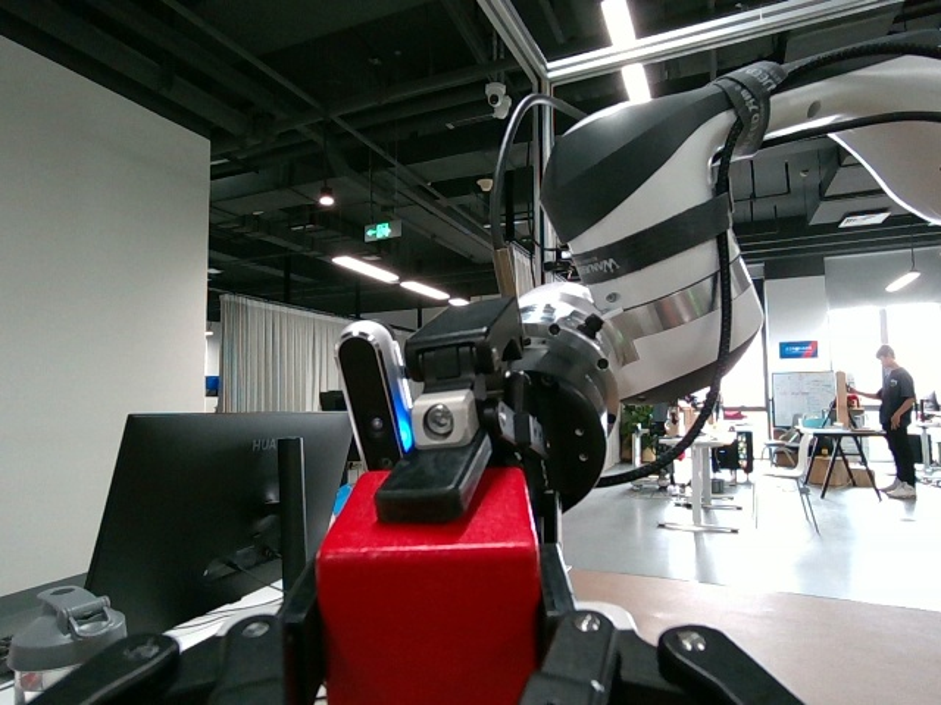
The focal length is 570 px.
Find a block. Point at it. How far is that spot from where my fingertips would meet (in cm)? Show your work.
Where the fingertips would meet: pixel (439, 574), depth: about 16.4 cm
Block: pixel (427, 586), depth: about 11.8 cm
Forward = object depth - fingertip depth = 11.8 - 16.4 = -4.6 cm
Right of the fingertips: about 0.0 cm
Down from the fingertips: about -1.5 cm
Distance = sqrt(forward^2 + right^2 + down^2) = sqrt((-4.6)^2 + 0.0^2 + (-1.5)^2) = 4.8 cm
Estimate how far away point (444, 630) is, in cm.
11.9
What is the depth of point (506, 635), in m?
0.118
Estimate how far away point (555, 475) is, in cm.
27.8
